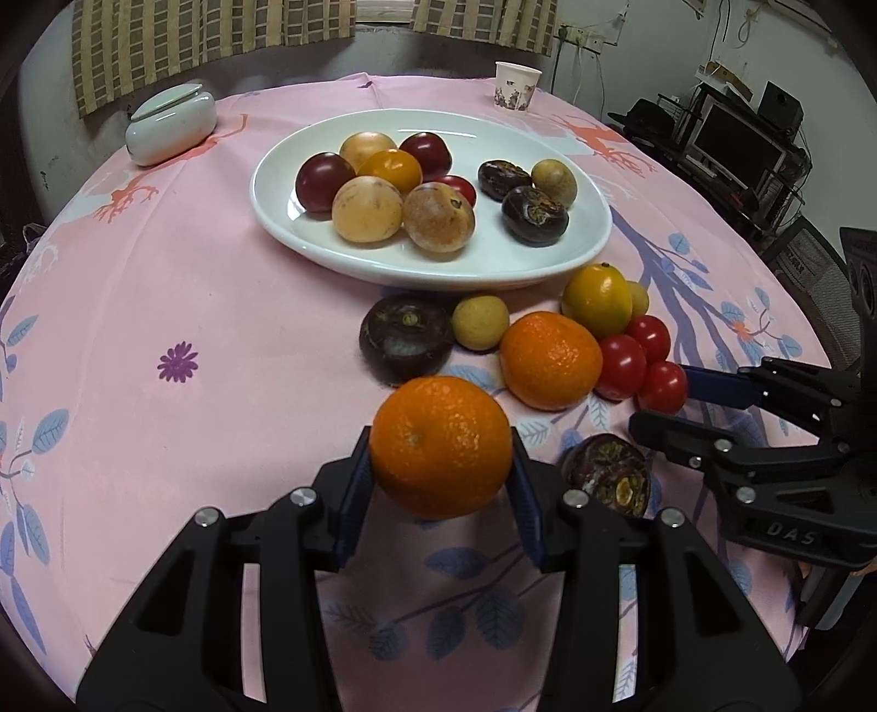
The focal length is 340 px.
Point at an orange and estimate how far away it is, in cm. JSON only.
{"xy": [442, 447], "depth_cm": 9.0}
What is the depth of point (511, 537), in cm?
11.0
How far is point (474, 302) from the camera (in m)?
0.149
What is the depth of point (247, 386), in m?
0.134
